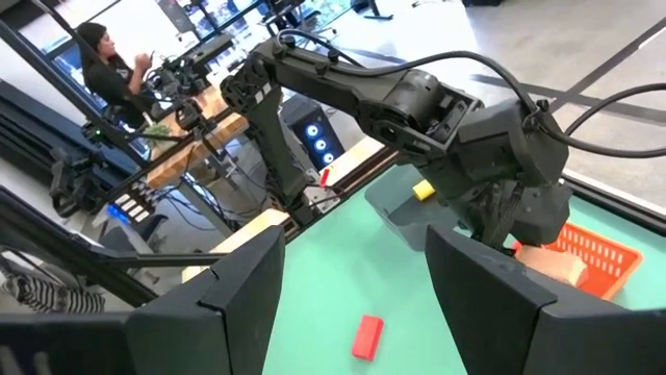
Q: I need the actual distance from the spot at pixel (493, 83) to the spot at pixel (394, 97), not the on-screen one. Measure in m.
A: 2.35 metres.
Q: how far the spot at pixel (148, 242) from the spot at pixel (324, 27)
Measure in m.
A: 3.84 metres.
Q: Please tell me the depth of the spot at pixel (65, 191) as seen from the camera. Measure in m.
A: 1.45 metres.
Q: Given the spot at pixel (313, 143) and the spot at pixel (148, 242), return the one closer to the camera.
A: The spot at pixel (148, 242).
